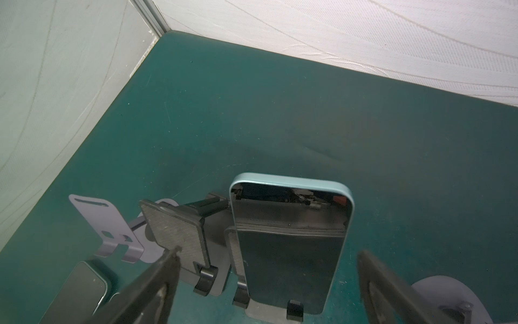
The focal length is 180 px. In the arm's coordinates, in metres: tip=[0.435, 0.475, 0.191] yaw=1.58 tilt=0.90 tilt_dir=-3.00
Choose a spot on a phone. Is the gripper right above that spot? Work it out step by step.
Phone: pixel (291, 252)
Spot straight below the gripper: (274, 255)
Gap right in the picture: about 0.012 m
Gap up in the picture: about 0.002 m
Picture right, in the arm's axes = (cos(yaw), sin(yaw)) = (cos(1.58), sin(1.58)) = (-0.009, 1.000)
Picture up, in the arm's axes = (-sin(yaw), cos(yaw)) = (-1.000, -0.009)
Move = gap right * picture right + gap up * picture up = 0.012 * (-0.009, 1.000) + 0.002 * (-1.000, -0.009) = (-0.002, 0.012) m
New position = tip + move = (0.435, 0.475) + (-0.002, 0.012) = (0.433, 0.487) m
Distance to move = sqrt((-0.002)^2 + 0.012^2) = 0.012 m
Lined up (within 0.02 m)? 0.012 < 0.02, so yes
